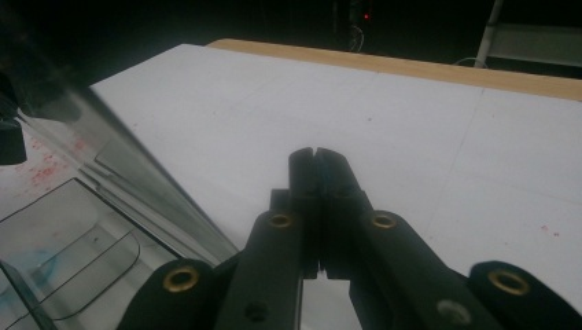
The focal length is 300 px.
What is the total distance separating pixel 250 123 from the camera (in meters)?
0.321

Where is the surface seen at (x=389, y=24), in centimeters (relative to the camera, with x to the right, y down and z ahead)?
(48.1, -68.5, 144.8)

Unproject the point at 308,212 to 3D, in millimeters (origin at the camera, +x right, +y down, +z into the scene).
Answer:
(5, 13, 80)

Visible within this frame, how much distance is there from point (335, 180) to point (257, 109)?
0.269m

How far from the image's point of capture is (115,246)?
0.686ft

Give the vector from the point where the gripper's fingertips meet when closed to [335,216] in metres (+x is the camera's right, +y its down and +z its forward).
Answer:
(0.003, 0.007, -0.035)

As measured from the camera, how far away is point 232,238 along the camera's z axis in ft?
0.673

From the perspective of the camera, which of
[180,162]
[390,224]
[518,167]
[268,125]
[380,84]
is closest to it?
[390,224]

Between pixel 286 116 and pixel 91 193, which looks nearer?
pixel 91 193

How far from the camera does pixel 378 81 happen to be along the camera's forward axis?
14.24 inches

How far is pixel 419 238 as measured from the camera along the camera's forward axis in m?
0.064

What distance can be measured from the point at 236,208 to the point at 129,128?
19.8 centimetres

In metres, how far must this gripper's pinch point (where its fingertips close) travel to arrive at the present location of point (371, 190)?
0.126

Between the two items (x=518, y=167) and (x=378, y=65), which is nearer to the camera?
(x=518, y=167)

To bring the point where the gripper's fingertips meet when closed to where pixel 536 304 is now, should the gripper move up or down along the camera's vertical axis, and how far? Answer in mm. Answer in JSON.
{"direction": "down", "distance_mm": 17}

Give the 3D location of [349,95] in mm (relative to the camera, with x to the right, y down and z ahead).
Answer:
(68, -80, 344)

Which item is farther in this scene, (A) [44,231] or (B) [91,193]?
(A) [44,231]

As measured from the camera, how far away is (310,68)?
1.366 ft

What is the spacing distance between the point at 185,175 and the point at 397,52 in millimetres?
1510

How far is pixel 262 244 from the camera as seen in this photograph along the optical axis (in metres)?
0.064

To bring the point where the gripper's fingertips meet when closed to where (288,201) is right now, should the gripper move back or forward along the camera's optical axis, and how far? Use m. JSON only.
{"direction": "back", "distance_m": 0.030}

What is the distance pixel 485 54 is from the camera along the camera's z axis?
1.317 metres

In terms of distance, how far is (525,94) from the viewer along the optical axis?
30.6cm

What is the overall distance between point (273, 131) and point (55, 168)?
0.222 m

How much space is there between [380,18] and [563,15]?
704 mm

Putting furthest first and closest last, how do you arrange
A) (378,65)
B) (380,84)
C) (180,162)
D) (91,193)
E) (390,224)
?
(378,65) → (380,84) → (180,162) → (91,193) → (390,224)

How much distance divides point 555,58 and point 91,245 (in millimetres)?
1712
